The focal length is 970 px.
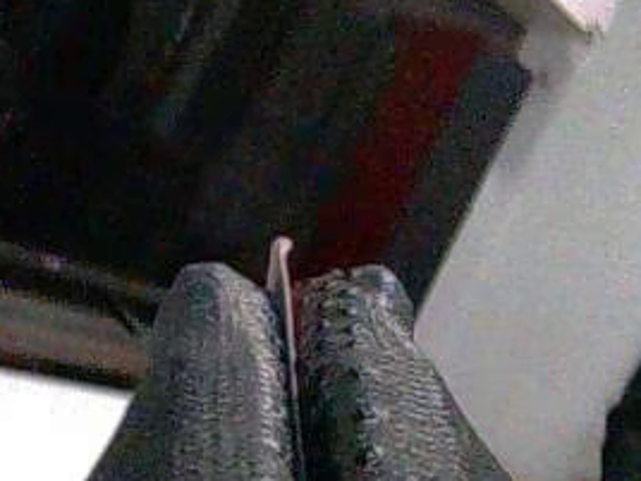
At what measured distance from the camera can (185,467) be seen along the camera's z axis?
6.4cm

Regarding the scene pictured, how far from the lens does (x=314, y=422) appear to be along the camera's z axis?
0.251 feet

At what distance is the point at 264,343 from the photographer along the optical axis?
80 millimetres

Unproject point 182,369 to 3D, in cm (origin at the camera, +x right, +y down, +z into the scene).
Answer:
(-1.1, 1.0, 7.4)

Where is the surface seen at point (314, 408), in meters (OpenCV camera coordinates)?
(-0.001, 0.013, 0.078)

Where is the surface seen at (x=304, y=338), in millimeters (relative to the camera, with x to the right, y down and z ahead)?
(-2, 9, 87)

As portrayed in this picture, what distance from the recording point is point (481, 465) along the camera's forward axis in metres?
0.072

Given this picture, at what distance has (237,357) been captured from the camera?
0.076m

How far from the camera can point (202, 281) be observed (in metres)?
0.090

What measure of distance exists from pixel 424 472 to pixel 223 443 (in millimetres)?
14

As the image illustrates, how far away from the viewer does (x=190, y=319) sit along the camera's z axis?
0.082 metres

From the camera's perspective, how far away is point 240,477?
0.211 ft

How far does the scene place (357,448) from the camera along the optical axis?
0.070 metres
